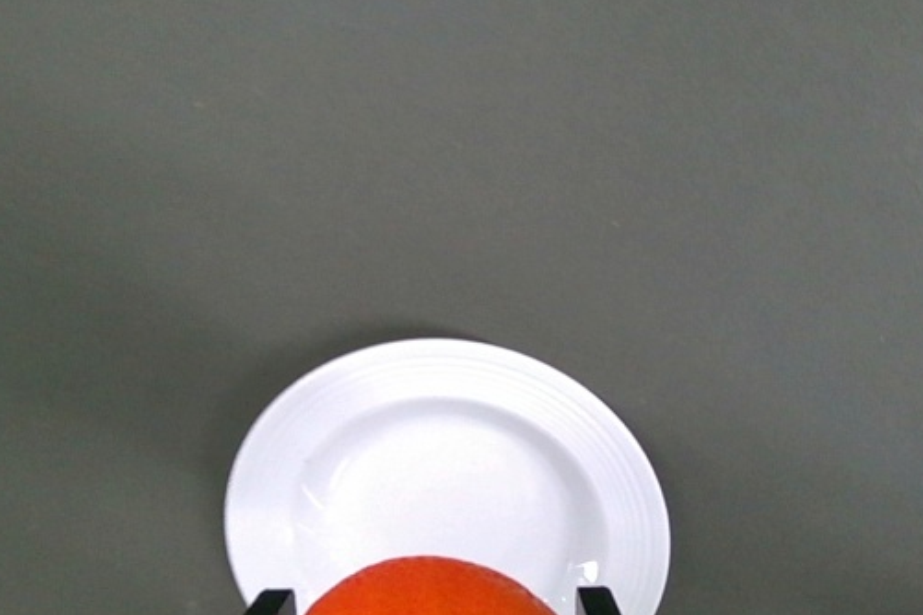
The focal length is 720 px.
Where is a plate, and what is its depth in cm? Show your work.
Position in the image: (443, 446)
Edges: (233, 466), (662, 497)
Size in pixels = sqrt((662 - 233)^2 + (497 - 466)^2) = 430 px
Real size: about 20.5 cm
Depth = focal length * real size / size in pixels = 720 * 20.5 / 430 = 34.3 cm
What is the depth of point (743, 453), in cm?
36.1
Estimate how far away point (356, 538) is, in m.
0.382
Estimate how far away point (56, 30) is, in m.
0.319
